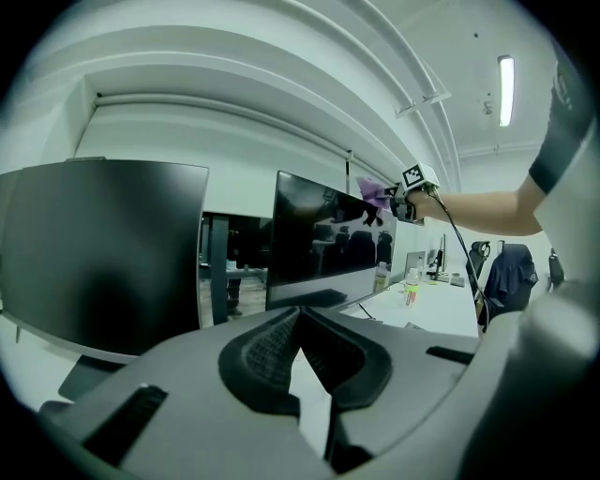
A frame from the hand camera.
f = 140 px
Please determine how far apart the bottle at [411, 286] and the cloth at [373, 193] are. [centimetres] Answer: 54.2 cm
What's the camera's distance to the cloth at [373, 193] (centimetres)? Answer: 44.5 cm
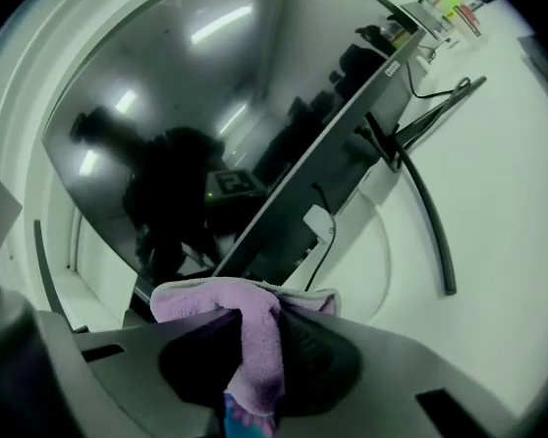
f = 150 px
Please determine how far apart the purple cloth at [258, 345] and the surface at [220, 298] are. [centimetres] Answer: 4.0 cm
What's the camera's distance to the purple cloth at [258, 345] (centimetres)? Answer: 7.4 cm
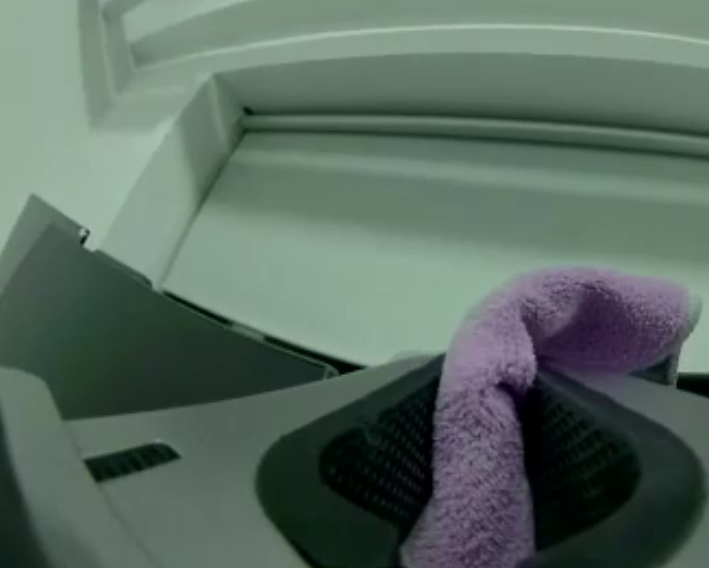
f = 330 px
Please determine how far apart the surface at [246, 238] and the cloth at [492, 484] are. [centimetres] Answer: 90.9 cm
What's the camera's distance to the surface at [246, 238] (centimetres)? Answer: 92.2 cm
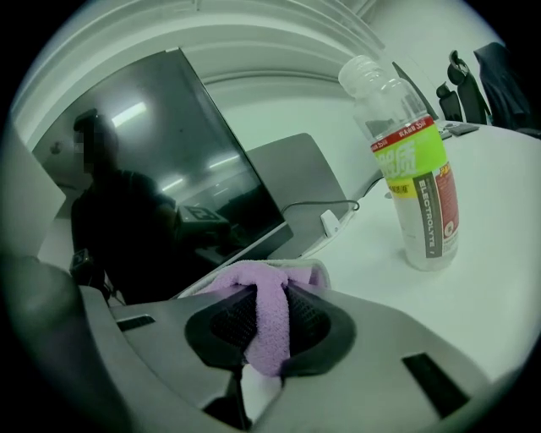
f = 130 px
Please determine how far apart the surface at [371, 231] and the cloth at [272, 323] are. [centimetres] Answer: 26.3 cm
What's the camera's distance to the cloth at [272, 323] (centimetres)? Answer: 8.1 cm
